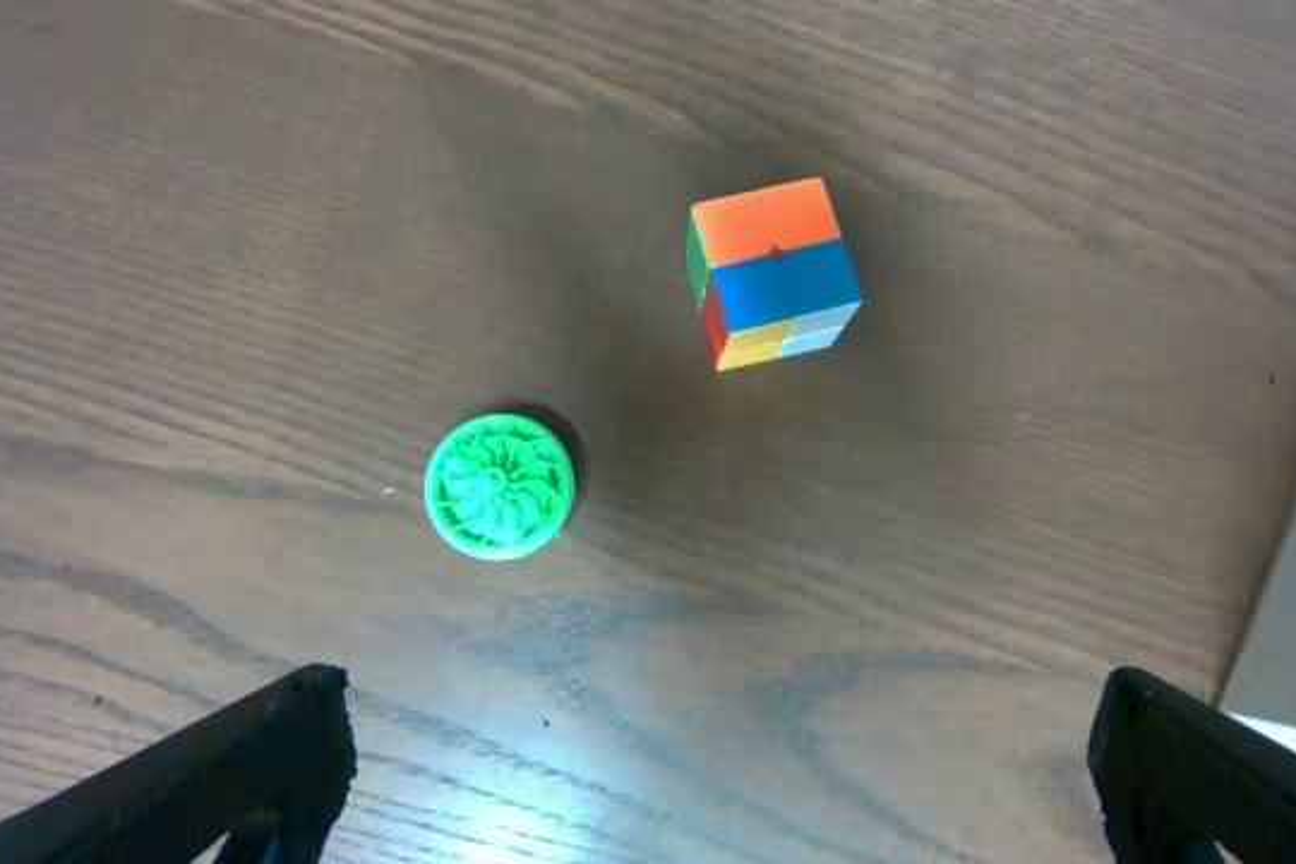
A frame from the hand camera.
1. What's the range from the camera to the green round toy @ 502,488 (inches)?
~10.7 in
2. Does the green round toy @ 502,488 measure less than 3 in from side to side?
Yes
